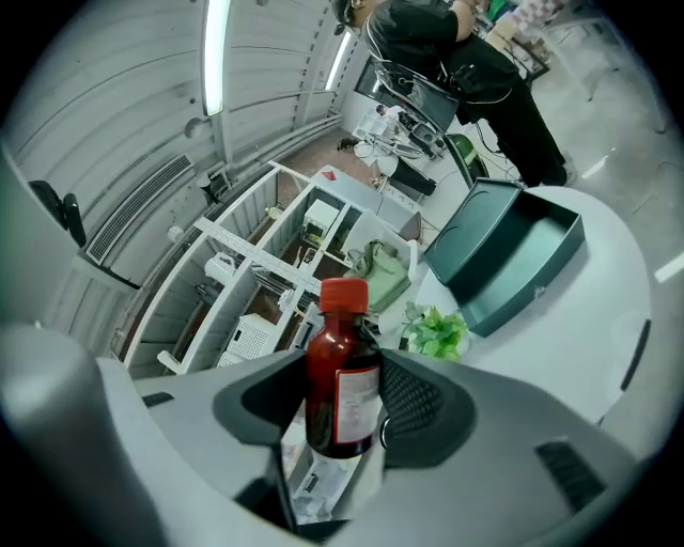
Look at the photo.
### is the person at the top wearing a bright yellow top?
no, it's black

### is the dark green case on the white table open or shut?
the green case is open.

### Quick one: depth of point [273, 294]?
158.2 cm.

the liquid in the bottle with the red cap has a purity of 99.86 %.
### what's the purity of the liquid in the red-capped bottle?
99.86 %

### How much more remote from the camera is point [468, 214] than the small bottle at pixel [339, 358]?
Just about 21.0 cm.

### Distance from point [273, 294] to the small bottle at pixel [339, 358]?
It's about 167.0 cm.

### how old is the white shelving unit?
can't tell from the photo

